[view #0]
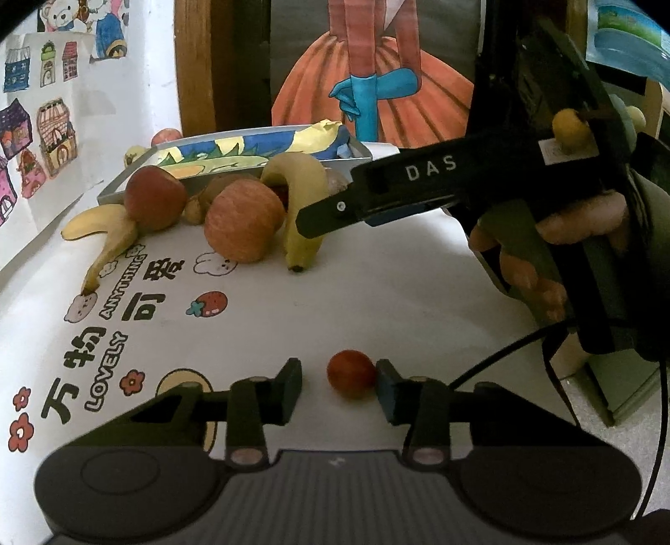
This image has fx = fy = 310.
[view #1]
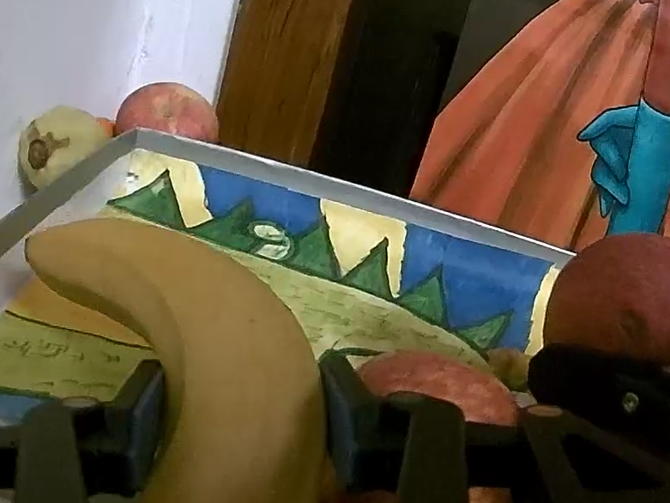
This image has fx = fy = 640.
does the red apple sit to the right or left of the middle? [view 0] Left
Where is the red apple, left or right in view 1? Left
